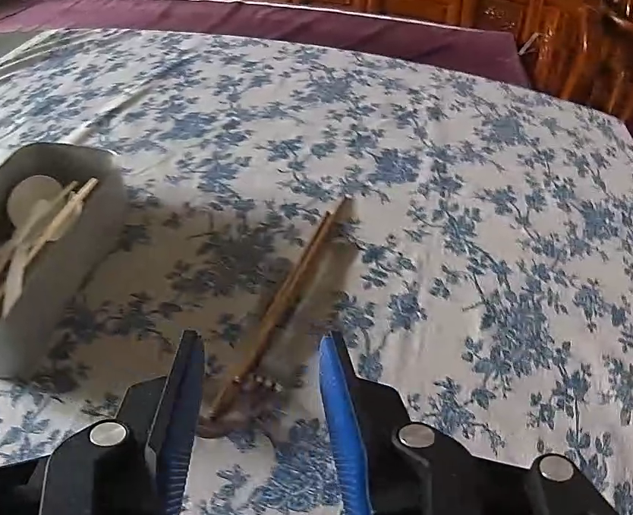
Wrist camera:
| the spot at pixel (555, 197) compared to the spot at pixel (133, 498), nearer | The spot at pixel (133, 498) |
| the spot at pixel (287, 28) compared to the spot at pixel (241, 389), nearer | The spot at pixel (241, 389) |
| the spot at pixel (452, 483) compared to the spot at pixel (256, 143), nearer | The spot at pixel (452, 483) |
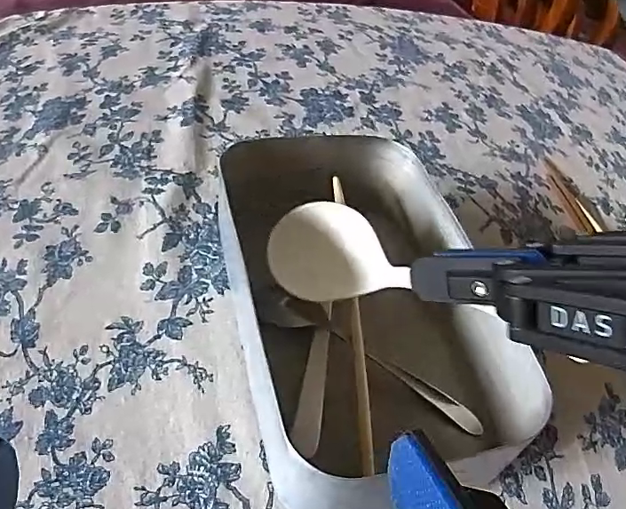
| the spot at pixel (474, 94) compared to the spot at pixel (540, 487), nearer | The spot at pixel (540, 487) |
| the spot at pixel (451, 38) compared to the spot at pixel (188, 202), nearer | The spot at pixel (188, 202) |
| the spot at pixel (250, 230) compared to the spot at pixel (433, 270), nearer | The spot at pixel (433, 270) |
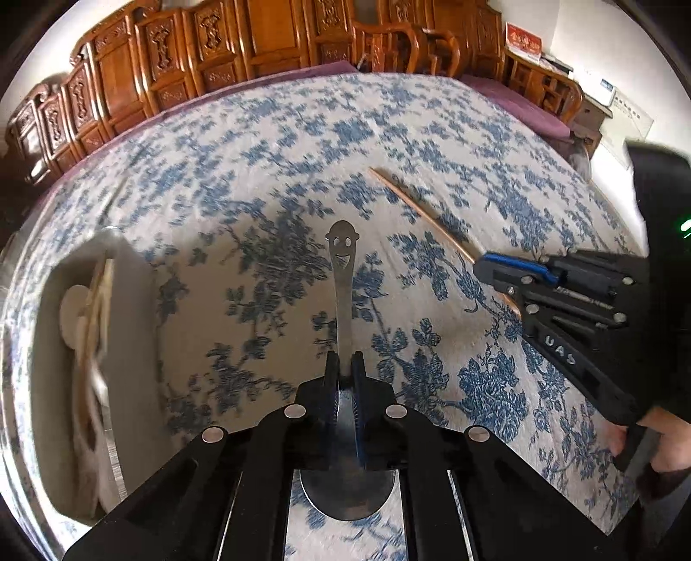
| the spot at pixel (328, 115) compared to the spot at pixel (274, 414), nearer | The spot at pixel (274, 414) |
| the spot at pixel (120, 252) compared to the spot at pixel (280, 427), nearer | The spot at pixel (280, 427) |
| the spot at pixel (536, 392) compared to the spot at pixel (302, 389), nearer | The spot at pixel (302, 389) |
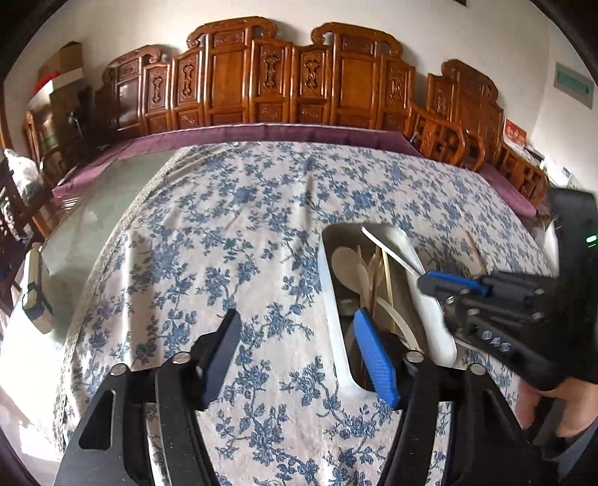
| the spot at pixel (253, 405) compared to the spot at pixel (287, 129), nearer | The spot at pixel (253, 405) |
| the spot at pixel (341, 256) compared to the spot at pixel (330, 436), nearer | The spot at pixel (330, 436) |
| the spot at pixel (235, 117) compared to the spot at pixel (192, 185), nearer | The spot at pixel (192, 185) |
